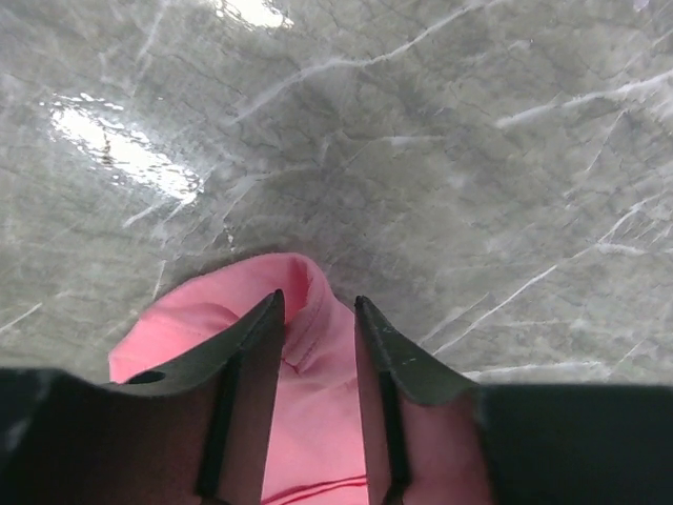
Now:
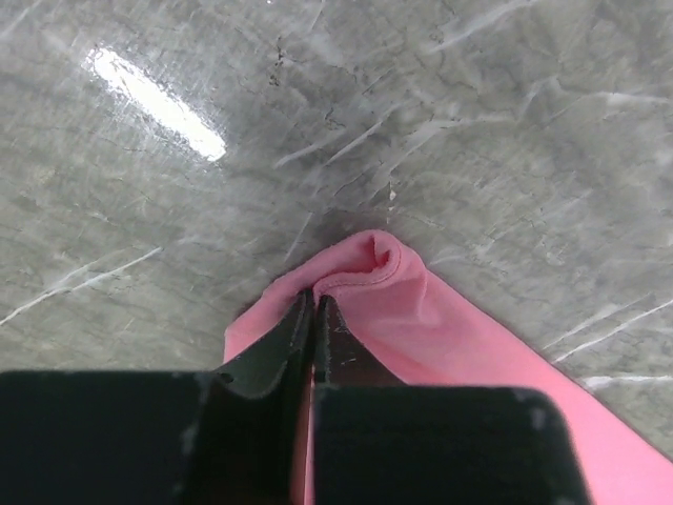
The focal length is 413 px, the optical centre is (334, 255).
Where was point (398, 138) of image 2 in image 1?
[222, 192]
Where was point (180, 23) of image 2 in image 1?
[20, 126]
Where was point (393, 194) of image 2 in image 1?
[231, 237]
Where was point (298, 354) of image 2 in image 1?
on the gripper
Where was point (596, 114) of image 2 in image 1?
[386, 154]
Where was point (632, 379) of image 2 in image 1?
[500, 371]
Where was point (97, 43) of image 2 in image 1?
out of view
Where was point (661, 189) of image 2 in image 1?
[465, 207]
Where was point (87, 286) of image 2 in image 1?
out of view
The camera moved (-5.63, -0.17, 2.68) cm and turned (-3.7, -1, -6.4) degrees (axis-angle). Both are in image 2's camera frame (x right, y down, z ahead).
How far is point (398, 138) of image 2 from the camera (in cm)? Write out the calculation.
Match in image 1: (222, 192)
Lens distortion: small
Corrected for the turn = (222, 192) rotated by (3.7, 1, 6.4) degrees = (238, 153)
Parallax in x = 238 - 398 = -160 px
Pixels from centre = 238 - 334 = -96 px
Depth = (focal length · move right - pixels from centre · move ahead) / parallax = (413 · (-5.63) - (-96) · 2.68) / (-160) = (-2325.19 - (-257.28)) / (-160) = -2067.91 / (-160) = 12.9 cm
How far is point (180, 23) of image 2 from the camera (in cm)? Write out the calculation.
Match in image 1: (20, 126)
Lens distortion: small
Corrected for the turn = (20, 126) rotated by (3.7, 1, 6.4) degrees = (41, 63)
Parallax in x = 41 - 180 = -139 px
Pixels from centre = 41 - 334 = -293 px
Depth = (focal length · move right - pixels from centre · move ahead) / parallax = (413 · (-5.63) - (-293) · 2.68) / (-139) = (-2325.19 - (-785.24)) / (-139) = -1539.95 / (-139) = 11.1 cm
